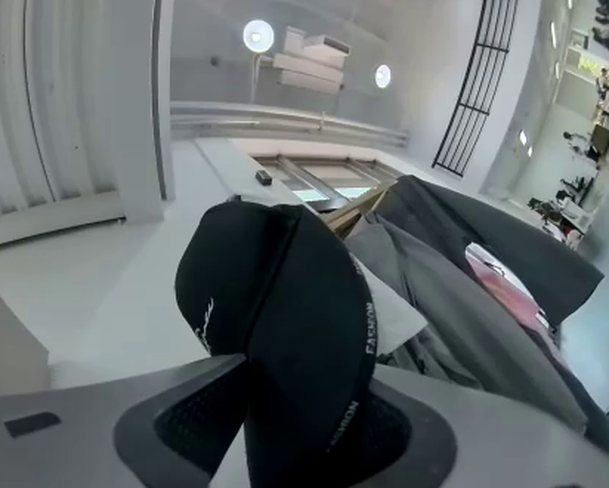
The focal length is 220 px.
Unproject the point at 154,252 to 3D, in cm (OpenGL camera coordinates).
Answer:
(-77.0, -3.8, -100.1)

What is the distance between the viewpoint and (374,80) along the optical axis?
4.44m

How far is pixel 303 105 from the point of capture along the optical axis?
4.12 meters

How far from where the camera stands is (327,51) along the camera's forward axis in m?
3.31

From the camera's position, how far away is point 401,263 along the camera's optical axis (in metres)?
0.38

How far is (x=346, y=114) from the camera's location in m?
4.75

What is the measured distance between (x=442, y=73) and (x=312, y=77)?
3111 millimetres

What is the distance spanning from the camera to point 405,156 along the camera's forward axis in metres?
5.19

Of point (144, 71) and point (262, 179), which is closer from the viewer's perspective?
point (144, 71)

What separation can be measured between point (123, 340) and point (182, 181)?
146.3cm

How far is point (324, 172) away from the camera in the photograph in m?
4.07

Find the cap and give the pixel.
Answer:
(281, 309)

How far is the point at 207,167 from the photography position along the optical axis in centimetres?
203.9

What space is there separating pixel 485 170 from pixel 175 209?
220.35 inches

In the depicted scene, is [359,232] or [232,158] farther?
[232,158]

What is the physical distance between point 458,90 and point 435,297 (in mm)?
5939

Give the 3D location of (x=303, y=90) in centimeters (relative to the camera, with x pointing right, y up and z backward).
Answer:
(2.7, 302.6, -393.4)

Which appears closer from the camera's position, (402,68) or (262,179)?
(262,179)
